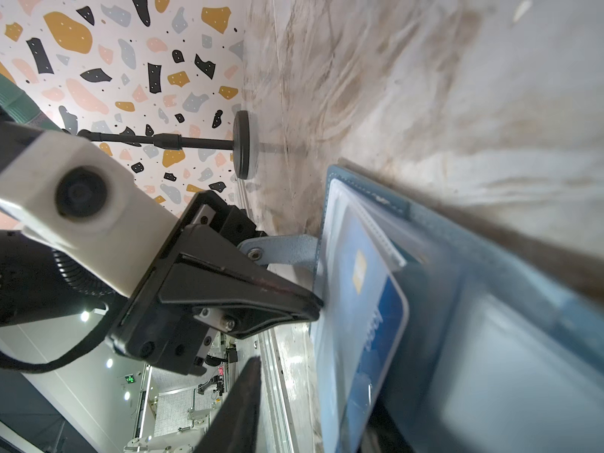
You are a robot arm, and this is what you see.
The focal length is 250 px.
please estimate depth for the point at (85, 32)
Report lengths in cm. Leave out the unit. 45.4
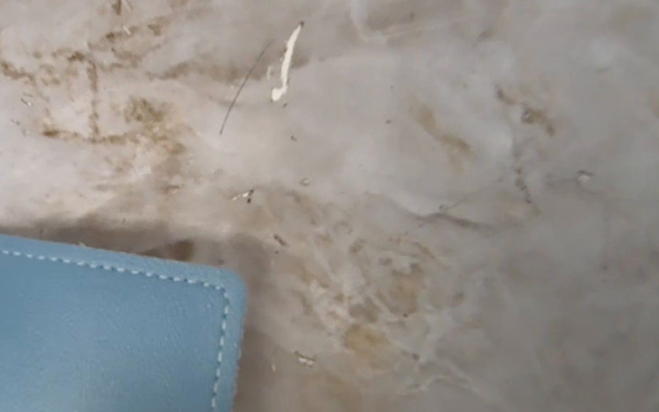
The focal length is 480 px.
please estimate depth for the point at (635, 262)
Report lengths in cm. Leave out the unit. 13.6
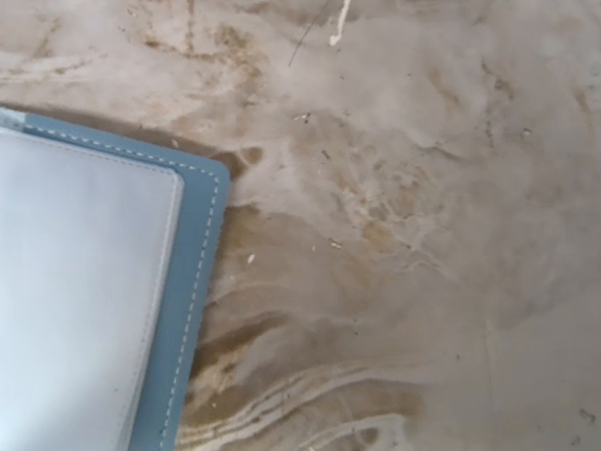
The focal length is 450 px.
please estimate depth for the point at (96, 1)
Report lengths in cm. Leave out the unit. 12.2
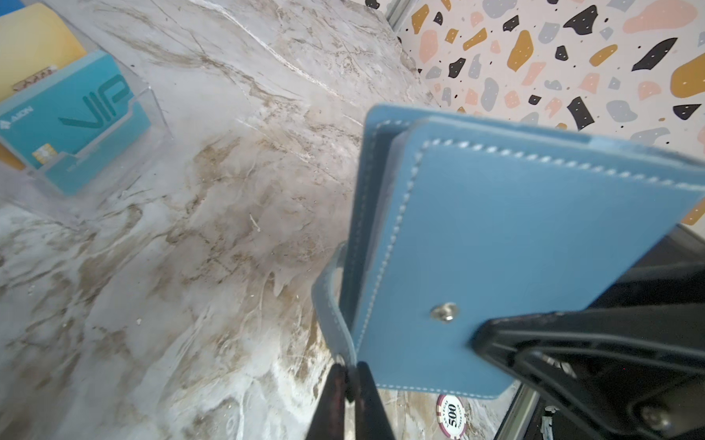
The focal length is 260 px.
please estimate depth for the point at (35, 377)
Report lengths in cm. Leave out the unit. 14.3
